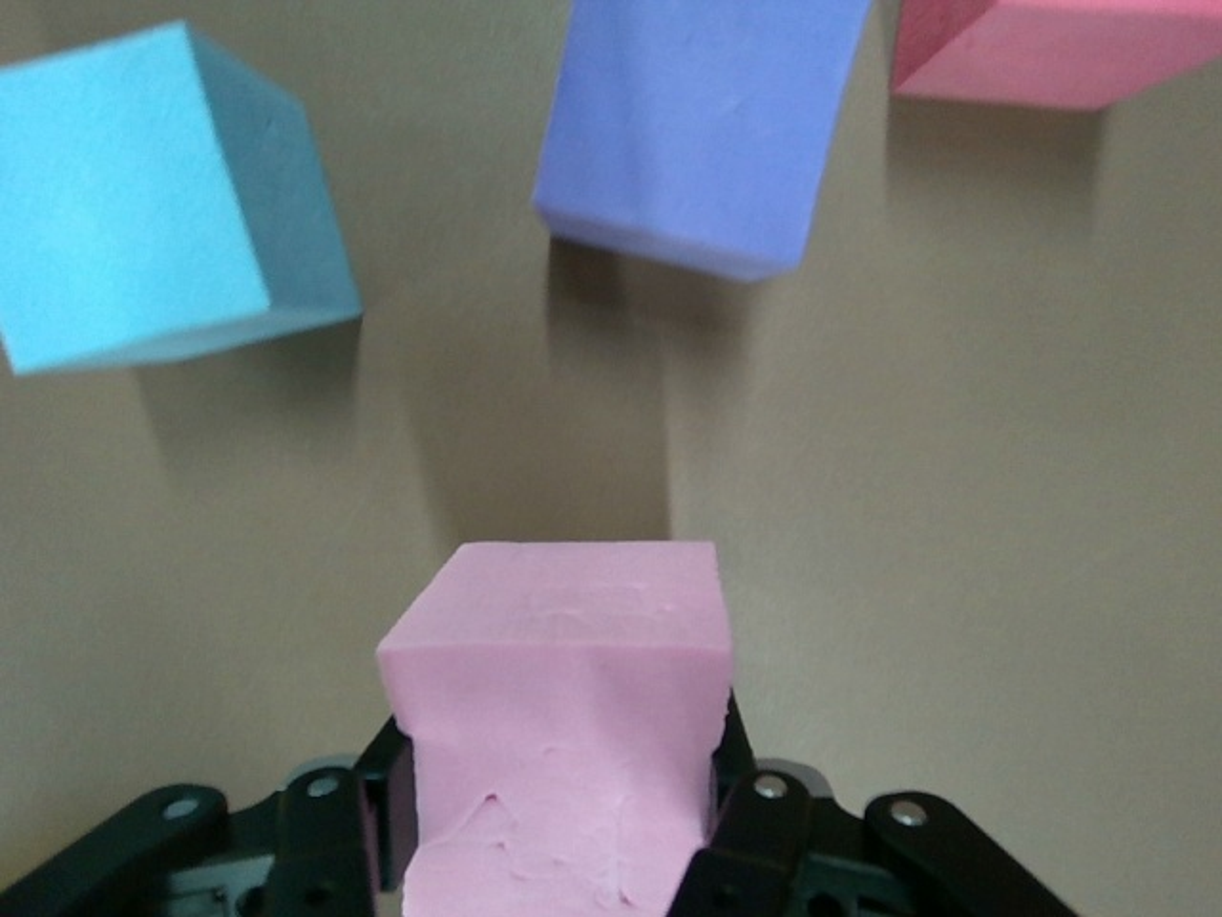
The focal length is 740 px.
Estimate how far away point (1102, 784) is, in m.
0.248
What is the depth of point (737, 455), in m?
0.227
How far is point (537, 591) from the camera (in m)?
0.143
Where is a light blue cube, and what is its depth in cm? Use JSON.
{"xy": [172, 234], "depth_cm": 15.6}
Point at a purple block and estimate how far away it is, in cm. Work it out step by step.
Pixel: (694, 109)
Edges: (557, 87), (830, 146)
Apparent span = √((830 − 557)² + (146 − 87)²) = 279 px
Actual span ≈ 5.8 cm
Depth = focal length × actual span / apparent span = 740 × 5.8 / 279 = 15.4 cm
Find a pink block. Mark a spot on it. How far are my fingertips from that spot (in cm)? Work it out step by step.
Where the fingertips would meet: pixel (570, 746), depth ≈ 16.4 cm
Pink block: pixel (558, 673), depth ≈ 12.3 cm
Ahead = object depth − fingertip depth = 12.3 − 16.4 = -4.1 cm
Right of the fingertips ≈ 0.1 cm
Down from the fingertips ≈ -2.8 cm
Distance = √(ahead² + right² + down²) = √((-4.1)² + 0.1² + (-2.8)²) = 5.0 cm
